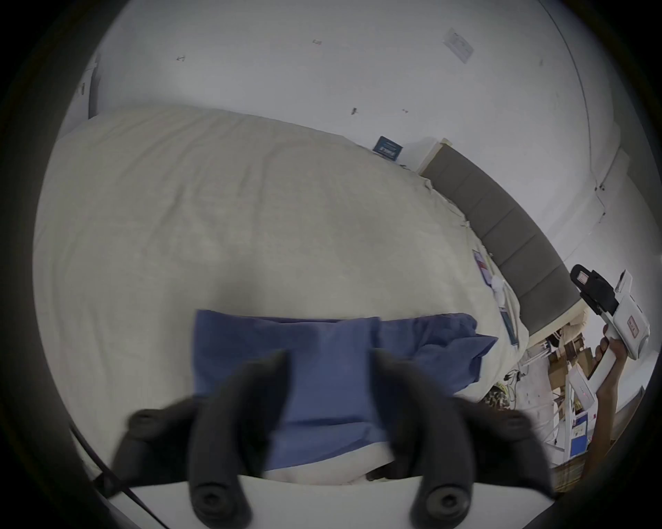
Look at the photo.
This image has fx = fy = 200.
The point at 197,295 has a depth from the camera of 186 mm.
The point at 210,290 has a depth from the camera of 197 mm.
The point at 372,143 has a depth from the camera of 1016 mm.
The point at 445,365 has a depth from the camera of 222 mm.
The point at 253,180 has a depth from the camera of 345 mm.
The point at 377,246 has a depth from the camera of 388 mm.
